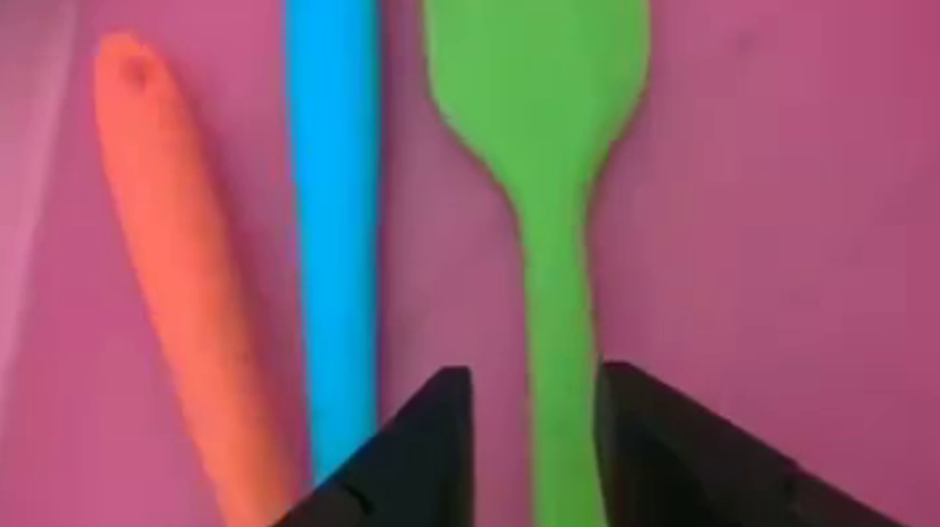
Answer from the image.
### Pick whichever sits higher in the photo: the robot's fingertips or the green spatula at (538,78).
the green spatula at (538,78)

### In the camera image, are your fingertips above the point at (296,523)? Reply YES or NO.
YES

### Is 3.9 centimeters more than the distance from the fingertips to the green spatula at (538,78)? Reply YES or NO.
NO

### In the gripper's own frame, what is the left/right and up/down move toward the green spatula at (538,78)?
right: 0.6 centimeters, then up: 3.2 centimeters

